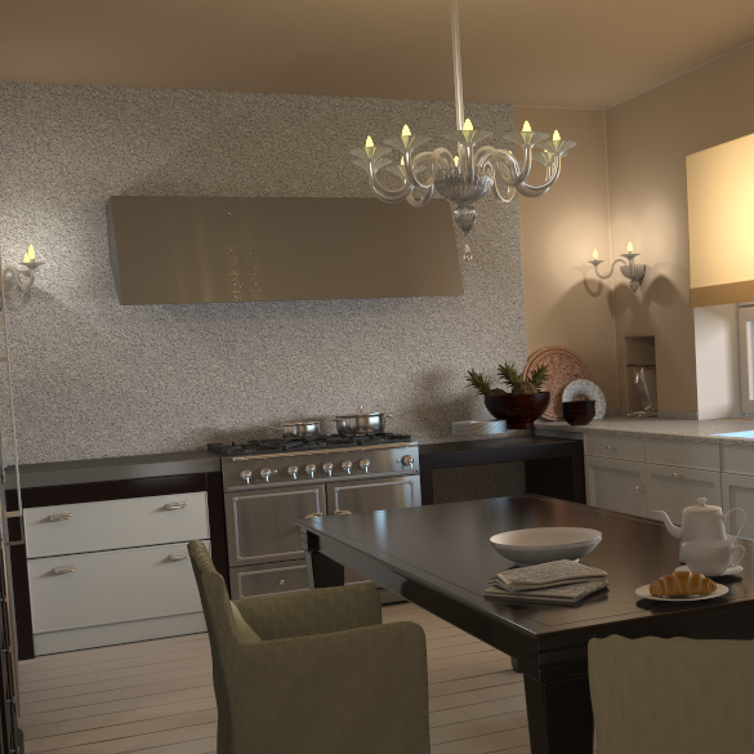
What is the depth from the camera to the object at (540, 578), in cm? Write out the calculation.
Edges: (487, 587), (599, 568)
Physical span across the view ≈ 25.6 cm
Span in the image = sqrt((599 - 487)^2 + (587 - 568)^2) = 114 px
Focal length ≈ 1140 px
Depth = focal length * physical span / span in the image = 1140 * 25.6 / 114 = 256.0 cm
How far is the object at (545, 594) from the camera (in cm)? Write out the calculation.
Edges: (483, 592), (606, 588)
Physical span across the view ≈ 27.0 cm
Span in the image = sqrt((606 - 483)^2 + (592 - 588)^2) = 123 px
Depth = focal length * physical span / span in the image = 1140 * 27.0 / 123 = 250.2 cm
